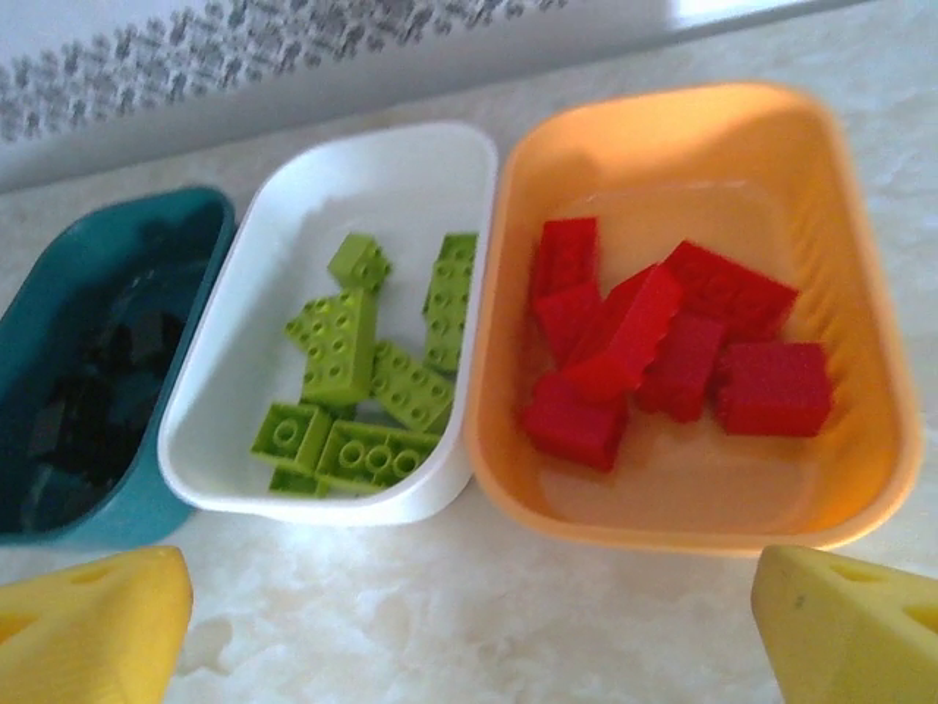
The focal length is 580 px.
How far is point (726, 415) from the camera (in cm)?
26.1
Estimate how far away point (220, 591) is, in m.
0.307
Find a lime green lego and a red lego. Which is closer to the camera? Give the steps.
Lime green lego: pixel (359, 264), depth ≈ 36.1 cm
Red lego: pixel (773, 385), depth ≈ 24.7 cm
Comparison: 24.7 < 36.1
Answer: red lego
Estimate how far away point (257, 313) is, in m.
0.360
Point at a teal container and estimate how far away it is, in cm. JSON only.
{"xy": [141, 257], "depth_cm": 44.6}
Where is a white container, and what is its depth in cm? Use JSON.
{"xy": [415, 184], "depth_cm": 38.9}
